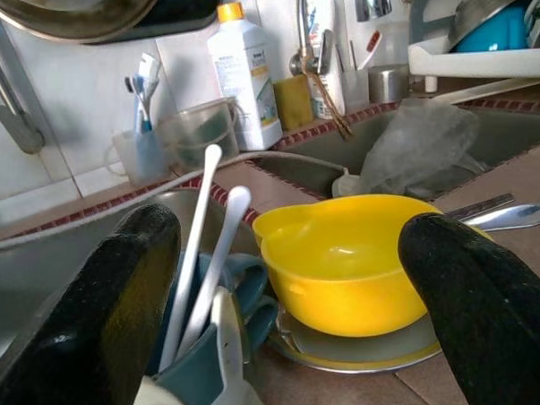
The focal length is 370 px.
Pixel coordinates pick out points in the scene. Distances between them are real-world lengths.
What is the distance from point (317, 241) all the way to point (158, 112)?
44.2cm

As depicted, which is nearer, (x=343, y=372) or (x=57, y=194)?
(x=343, y=372)

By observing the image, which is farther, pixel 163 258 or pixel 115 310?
pixel 163 258

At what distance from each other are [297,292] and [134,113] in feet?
1.436

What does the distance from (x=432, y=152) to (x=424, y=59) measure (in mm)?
209

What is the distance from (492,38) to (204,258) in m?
0.768

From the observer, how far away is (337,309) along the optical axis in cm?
18.4

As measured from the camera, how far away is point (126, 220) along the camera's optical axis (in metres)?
0.087

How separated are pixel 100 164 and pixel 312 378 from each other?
20.08 inches

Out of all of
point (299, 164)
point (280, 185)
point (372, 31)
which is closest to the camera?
point (280, 185)

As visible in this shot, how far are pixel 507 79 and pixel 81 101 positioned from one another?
2.325 feet

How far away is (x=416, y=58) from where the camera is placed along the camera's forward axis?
715mm

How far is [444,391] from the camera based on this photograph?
184mm

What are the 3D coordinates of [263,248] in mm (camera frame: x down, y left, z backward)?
(28, 4, -223)

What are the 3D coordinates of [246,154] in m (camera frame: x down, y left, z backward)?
(-0.078, 0.038, -0.582)

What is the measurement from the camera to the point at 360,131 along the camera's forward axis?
2.352 ft

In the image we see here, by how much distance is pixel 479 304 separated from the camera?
0.225 feet

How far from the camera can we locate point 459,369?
7.5cm

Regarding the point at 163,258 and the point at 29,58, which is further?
the point at 29,58

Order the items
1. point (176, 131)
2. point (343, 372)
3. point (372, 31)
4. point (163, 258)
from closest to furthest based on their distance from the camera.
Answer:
point (163, 258)
point (343, 372)
point (176, 131)
point (372, 31)

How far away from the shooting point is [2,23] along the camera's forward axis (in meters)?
0.474

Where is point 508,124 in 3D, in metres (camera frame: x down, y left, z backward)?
(-0.130, -0.393, -0.595)

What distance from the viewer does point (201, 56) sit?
611 mm
